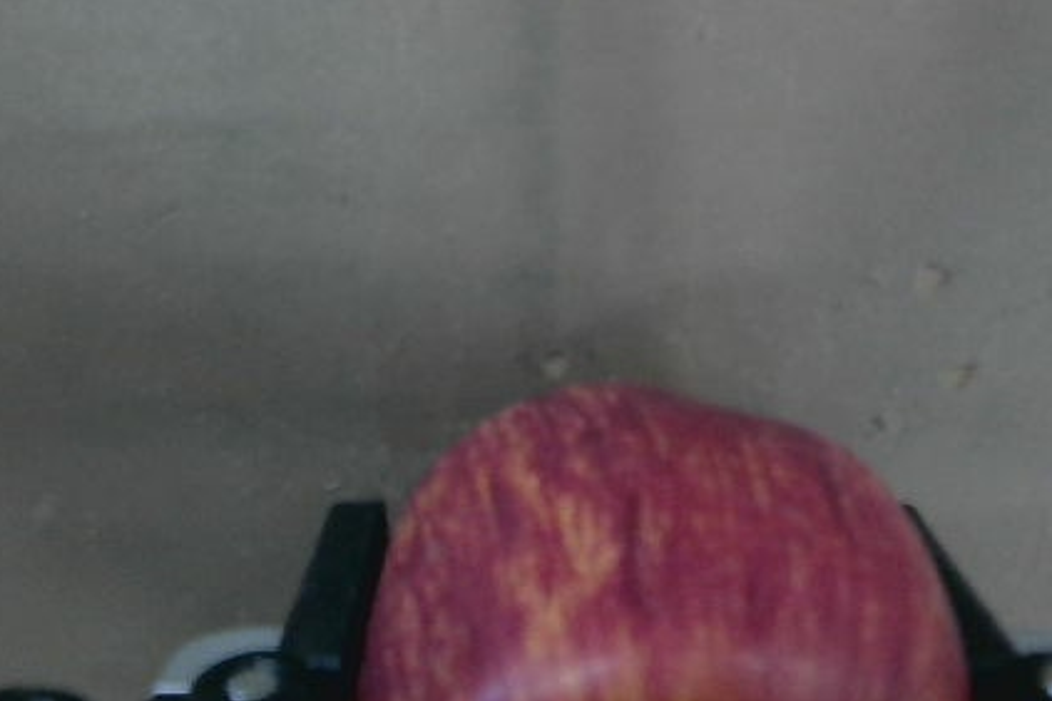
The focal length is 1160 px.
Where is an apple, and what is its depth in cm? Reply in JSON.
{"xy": [652, 587], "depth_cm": 10.2}
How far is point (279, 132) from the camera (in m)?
0.15
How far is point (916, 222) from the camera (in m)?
0.15
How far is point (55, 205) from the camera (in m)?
0.15
